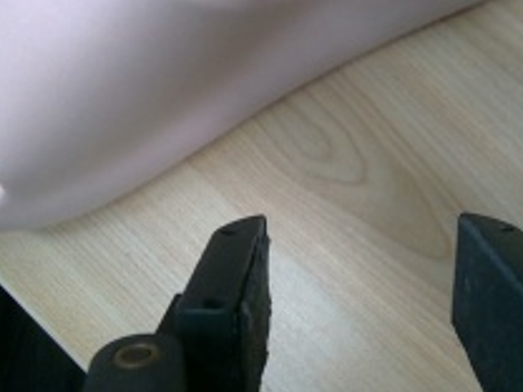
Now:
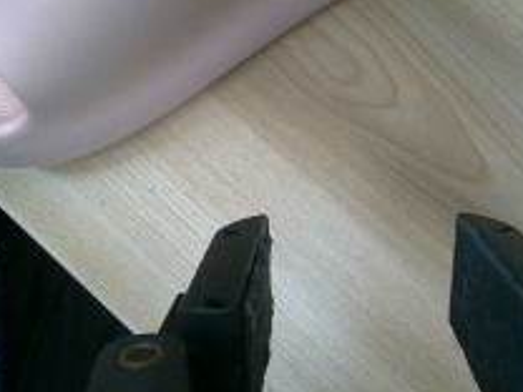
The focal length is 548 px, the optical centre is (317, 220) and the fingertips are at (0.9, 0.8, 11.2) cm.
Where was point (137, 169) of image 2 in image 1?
[113, 233]
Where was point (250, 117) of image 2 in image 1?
[225, 188]
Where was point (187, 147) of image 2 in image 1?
[163, 214]
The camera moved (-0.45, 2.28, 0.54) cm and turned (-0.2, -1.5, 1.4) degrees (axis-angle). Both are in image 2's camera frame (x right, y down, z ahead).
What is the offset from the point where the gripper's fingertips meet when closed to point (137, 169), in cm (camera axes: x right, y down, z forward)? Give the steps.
Match in image 1: (113, 233)
Lens distortion: small
Without the rotation = (113, 233) rotated by (0.2, 1.5, -1.4) degrees = (130, 236)
Parallax in y = 236 - 169 = 67 px
Pixels from centre = 236 - 220 = 16 px
Depth = (focal length * move down - pixels from centre * move ahead) / parallax = (548 * 2.28 - 16 * 0.54) / 67 = (1249.44 - 8.64) / 67 = 1240.8 / 67 = 18.5 cm
Right of the camera = (x - centre x) * depth / focal length = (137 - 317) * 18.5 / 548 = -6.1 cm
Down from the camera = (y - centre y) * depth / focal length = (169 - 220) * 18.5 / 548 = -1.7 cm
Offset = (right, down, depth) - fingertips = (-6.1, -1.7, 18.5) - (0.9, 0.8, 11.2) = (-7.0, -2.5, 7.3) cm
Would closing now pinch that exact spot? no
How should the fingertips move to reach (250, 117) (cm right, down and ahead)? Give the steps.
Match in image 1: (225, 188)
Lens distortion: small
Without the rotation = (225, 188) rotated by (0.2, 1.5, -1.4) degrees = (239, 188)
Parallax in y = 188 - 117 = 71 px
Pixels from centre = 188 - 220 = -32 px
Depth = (focal length * move down - pixels from centre * move ahead) / parallax = (548 * 2.28 - (-32) * 0.54) / 71 = (1249.44 - (-17.28)) / 71 = 1266.72 / 71 = 17.8 cm
Right of the camera = (x - centre x) * depth / focal length = (250 - 317) * 17.8 / 548 = -2.2 cm
Down from the camera = (y - centre y) * depth / focal length = (117 - 220) * 17.8 / 548 = -3.3 cm
Offset = (right, down, depth) - fingertips = (-2.2, -3.3, 17.8) - (0.9, 0.8, 11.2) = (-3.1, -4.1, 6.6) cm
Would closing now pinch that exact spot? no
